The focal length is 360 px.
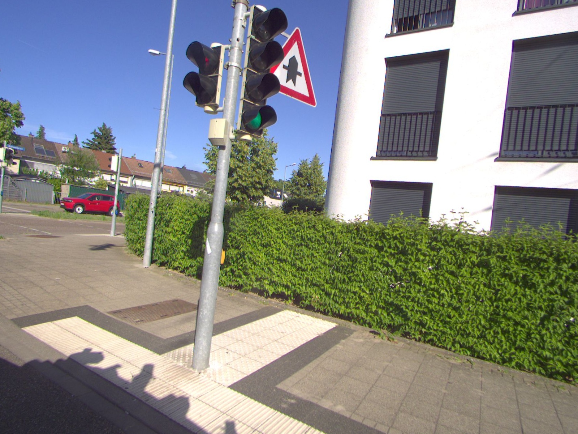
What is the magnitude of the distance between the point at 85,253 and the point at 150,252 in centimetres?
198

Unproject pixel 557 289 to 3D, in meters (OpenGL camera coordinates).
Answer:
(2.97, -0.77, -3.99)

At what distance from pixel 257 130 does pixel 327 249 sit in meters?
2.68

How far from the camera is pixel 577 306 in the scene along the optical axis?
3844 mm

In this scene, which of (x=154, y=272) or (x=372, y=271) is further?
(x=154, y=272)

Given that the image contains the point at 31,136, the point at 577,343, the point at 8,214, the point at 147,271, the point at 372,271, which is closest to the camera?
the point at 577,343

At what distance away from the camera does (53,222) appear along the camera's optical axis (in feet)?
55.5

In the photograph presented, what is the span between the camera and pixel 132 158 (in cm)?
6173

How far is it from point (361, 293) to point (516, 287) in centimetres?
190

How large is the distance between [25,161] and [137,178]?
1521cm

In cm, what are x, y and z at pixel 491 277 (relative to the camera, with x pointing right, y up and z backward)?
(242, -70, -430)

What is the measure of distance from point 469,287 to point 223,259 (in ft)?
9.92

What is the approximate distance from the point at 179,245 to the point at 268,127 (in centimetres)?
460

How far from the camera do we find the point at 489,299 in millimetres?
4293

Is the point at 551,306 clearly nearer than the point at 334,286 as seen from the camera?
Yes

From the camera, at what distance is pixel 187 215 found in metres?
6.98

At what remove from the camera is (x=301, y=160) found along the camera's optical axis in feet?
102

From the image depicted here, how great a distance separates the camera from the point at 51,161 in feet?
159

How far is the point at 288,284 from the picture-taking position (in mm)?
5723

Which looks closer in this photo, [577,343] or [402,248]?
[577,343]

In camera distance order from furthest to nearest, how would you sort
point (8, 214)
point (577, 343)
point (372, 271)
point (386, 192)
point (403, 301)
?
point (8, 214) > point (386, 192) > point (372, 271) > point (403, 301) > point (577, 343)

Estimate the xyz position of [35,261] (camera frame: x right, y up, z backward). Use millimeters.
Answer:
(-4830, -820, -6658)

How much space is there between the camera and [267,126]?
3230 mm
